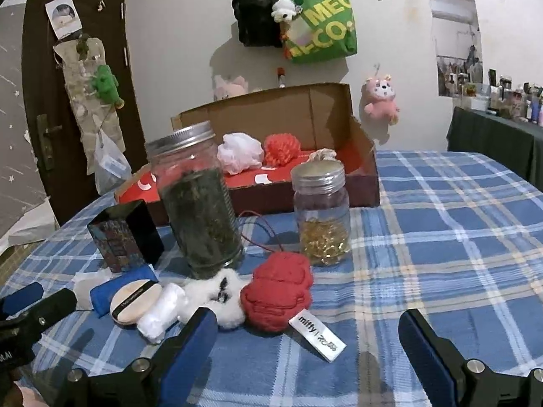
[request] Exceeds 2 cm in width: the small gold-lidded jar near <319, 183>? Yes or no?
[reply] yes
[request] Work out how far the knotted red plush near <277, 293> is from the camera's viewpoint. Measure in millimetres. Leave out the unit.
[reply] 154
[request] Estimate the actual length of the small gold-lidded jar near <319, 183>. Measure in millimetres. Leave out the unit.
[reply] 84
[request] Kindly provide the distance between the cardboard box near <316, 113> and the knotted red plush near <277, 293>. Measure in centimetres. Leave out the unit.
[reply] 41.5
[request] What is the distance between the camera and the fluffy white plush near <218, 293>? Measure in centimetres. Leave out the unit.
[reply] 19.1
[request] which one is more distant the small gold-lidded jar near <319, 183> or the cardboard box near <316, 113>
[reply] cardboard box
